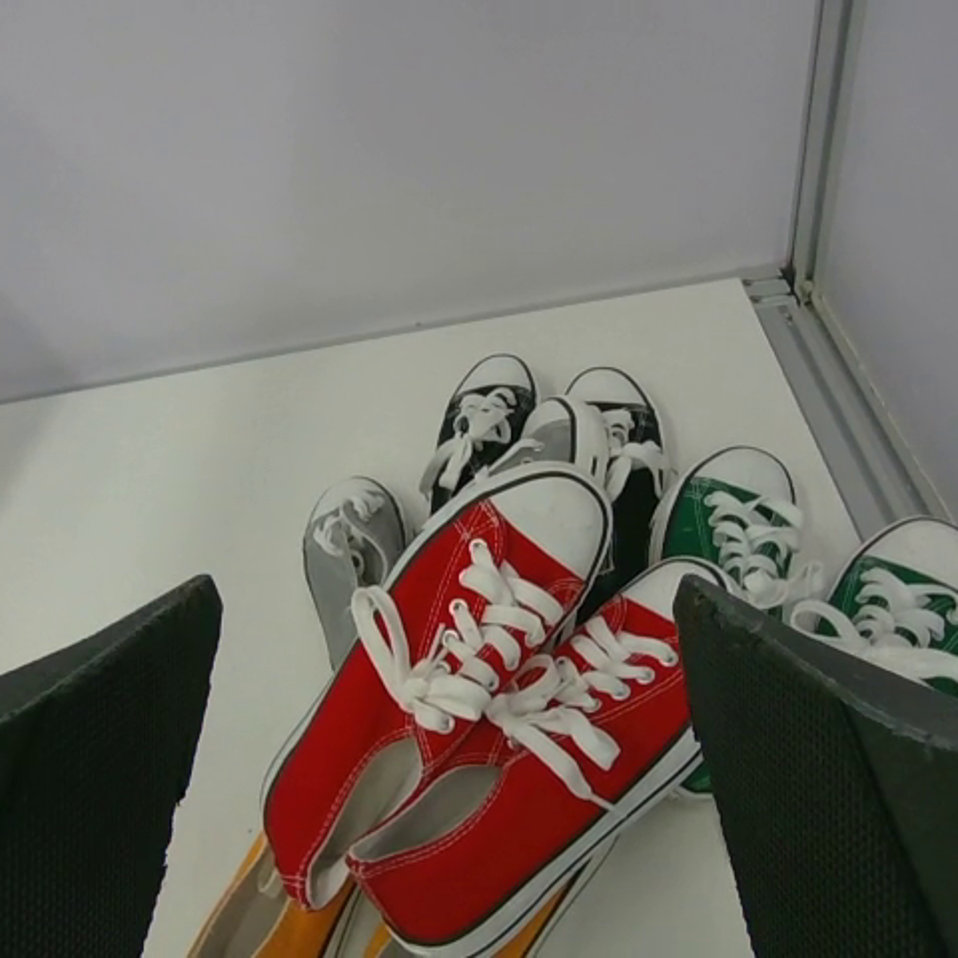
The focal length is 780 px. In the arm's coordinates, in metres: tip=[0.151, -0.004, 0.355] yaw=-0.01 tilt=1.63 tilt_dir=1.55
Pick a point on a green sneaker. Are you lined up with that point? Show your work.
Green sneaker: at (915, 607)
Going straight down, the gripper lands: below the image
Error right in the image ≈ 0.209 m
Error up in the image ≈ 0.166 m
Image right, in the arm's axes = (cos(yaw), sin(yaw)) = (cos(-0.01), sin(-0.01)) = (1.000, -0.010)
Image up, in the arm's axes = (-sin(yaw), cos(yaw)) = (0.010, 1.000)
Move = error right * image right + error up * image up = 0.209 * (1.000, -0.010) + 0.166 * (0.010, 1.000) = (0.211, 0.164) m
Target = tip + move = (0.151, -0.004) + (0.211, 0.164) = (0.362, 0.160) m
Distance to move = sqrt(0.211^2 + 0.164^2) = 0.267 m
Lined up (within 0.02 m)? 0.267 >= 0.02, so no
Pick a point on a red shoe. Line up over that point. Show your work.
Red shoe: at (487, 583)
Going straight down, the gripper lands: below the image
Error right in the image ≈ -0.021 m
Error up in the image ≈ 0.148 m
Image right, in the arm's axes = (cos(yaw), sin(yaw)) = (cos(-0.01), sin(-0.01)) = (1.000, -0.010)
Image up, in the arm's axes = (-sin(yaw), cos(yaw)) = (0.010, 1.000)
Move = error right * image right + error up * image up = -0.021 * (1.000, -0.010) + 0.148 * (0.010, 1.000) = (-0.020, 0.148) m
Target = tip + move = (0.151, -0.004) + (-0.020, 0.148) = (0.131, 0.144) m
Distance to move = sqrt((-0.020)^2 + 0.148^2) = 0.149 m
Lined up before moving (within 0.02 m)? 0.149 >= 0.02, so no
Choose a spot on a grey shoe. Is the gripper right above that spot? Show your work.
Grey shoe: at (356, 533)
Going straight down, the gripper lands: below the image
Error right in the image ≈ -0.115 m
Error up in the image ≈ 0.243 m
Image right, in the arm's axes = (cos(yaw), sin(yaw)) = (cos(-0.01), sin(-0.01)) = (1.000, -0.010)
Image up, in the arm's axes = (-sin(yaw), cos(yaw)) = (0.010, 1.000)
Move = error right * image right + error up * image up = -0.115 * (1.000, -0.010) + 0.243 * (0.010, 1.000) = (-0.113, 0.244) m
Target = tip + move = (0.151, -0.004) + (-0.113, 0.244) = (0.038, 0.240) m
Distance to move = sqrt((-0.113)^2 + 0.244^2) = 0.269 m
Lined up (within 0.02 m)? 0.269 >= 0.02, so no
